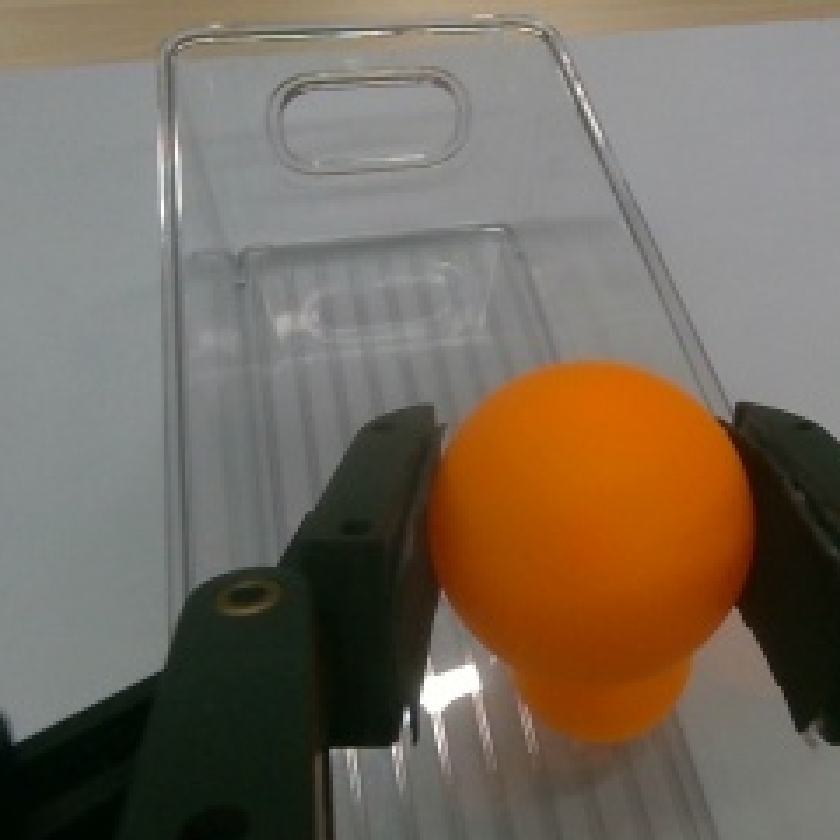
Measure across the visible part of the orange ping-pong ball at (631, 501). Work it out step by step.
Physical size ≈ 3.6 cm
Edges: (486, 647), (712, 421)
Size in the image = √((712 - 486)² + (647 - 421)²) = 320 px
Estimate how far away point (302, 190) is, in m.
0.259
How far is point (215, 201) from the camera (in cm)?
25.0
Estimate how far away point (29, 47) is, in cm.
32.1
